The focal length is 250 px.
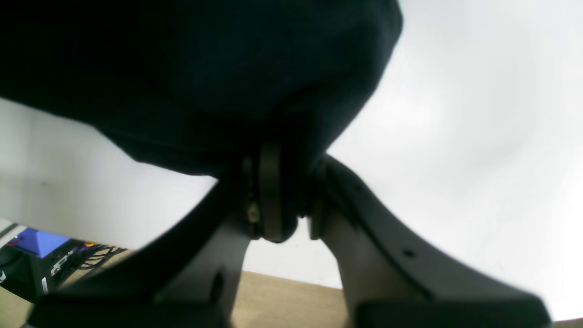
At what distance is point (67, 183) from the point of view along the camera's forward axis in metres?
0.14

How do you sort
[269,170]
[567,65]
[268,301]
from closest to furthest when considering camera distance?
[269,170]
[567,65]
[268,301]

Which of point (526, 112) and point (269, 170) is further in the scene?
point (526, 112)

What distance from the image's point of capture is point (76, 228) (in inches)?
5.98

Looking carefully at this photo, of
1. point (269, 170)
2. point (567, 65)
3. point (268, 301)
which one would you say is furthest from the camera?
point (268, 301)

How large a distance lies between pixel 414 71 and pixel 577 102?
0.309 feet

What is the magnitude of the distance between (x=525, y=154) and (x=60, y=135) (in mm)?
262

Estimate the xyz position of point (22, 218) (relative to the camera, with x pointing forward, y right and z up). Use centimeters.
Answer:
(15.0, -16.6, -3.3)

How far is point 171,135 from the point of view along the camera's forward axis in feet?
0.37

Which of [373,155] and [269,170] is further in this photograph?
[373,155]

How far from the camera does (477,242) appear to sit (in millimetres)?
159

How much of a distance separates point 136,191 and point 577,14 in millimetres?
251

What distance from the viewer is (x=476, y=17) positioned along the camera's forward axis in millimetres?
121

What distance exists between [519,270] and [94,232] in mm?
276

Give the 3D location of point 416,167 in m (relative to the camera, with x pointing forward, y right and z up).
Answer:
(0.146, 0.073, -0.002)

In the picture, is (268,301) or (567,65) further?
(268,301)

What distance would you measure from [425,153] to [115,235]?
0.631ft

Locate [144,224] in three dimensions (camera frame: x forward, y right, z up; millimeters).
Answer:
(152, -90, -37)

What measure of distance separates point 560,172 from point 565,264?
70 millimetres

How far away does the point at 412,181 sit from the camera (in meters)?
0.15

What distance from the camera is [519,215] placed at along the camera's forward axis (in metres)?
0.15

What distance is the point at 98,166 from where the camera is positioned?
0.14 meters

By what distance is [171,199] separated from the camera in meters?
0.15
